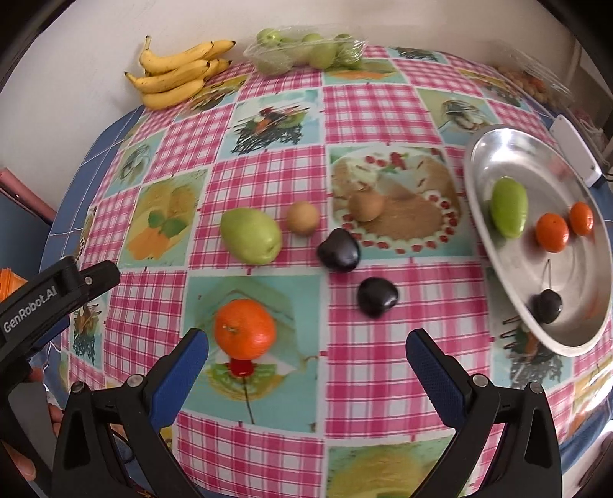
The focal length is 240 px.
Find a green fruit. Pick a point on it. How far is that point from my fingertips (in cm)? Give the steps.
Where the fingertips would meet: at (307, 328), depth ≈ 12.9 cm
Green fruit: at (249, 234), depth ≈ 15.2 cm
Forward = object depth - fingertip depth = 15.2 - 12.9 = 2.3 cm
Right of the fingertips ≈ -3.8 cm
Down from the fingertips ≈ -5.6 cm
Distance = sqrt(forward^2 + right^2 + down^2) = sqrt(2.3^2 + (-3.8)^2 + (-5.6)^2) = 7.1 cm
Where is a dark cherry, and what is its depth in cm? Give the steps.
Location: (377, 294)
Opposite edges: (359, 307), (392, 283)
Size in pixels = sqrt((392 - 359)^2 + (307 - 283)^2) = 41 px
Real size ≈ 2.5 cm
Depth = focal length * real size / size in pixels = 240 * 2.5 / 41 = 14.6 cm
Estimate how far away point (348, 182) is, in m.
0.191
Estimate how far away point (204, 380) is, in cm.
15.5
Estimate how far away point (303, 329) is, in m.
0.158
